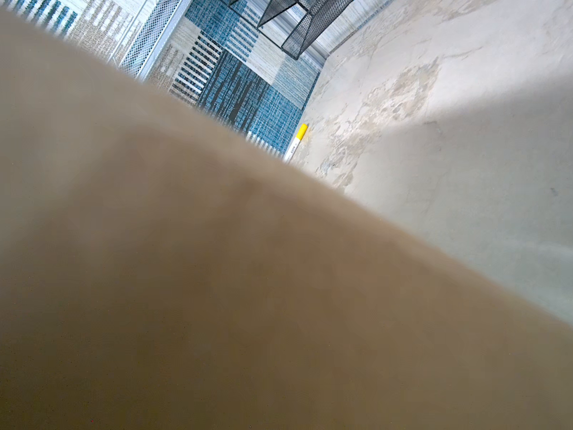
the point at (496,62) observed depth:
20.7 centimeters
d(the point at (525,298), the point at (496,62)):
20.0 centimeters
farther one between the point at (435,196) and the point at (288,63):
the point at (288,63)
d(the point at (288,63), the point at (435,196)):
65.0 centimeters
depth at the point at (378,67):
39.7 centimeters
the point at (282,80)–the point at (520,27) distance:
59.1 centimeters
